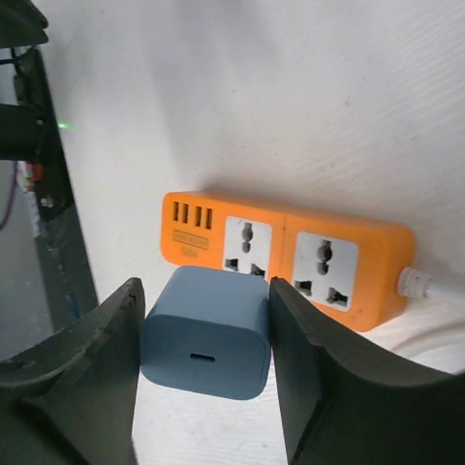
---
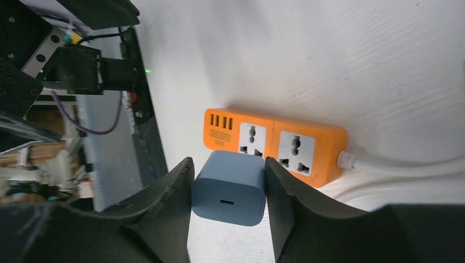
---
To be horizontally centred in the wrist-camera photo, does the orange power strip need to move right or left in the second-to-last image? Left.
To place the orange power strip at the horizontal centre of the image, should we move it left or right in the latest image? Left.
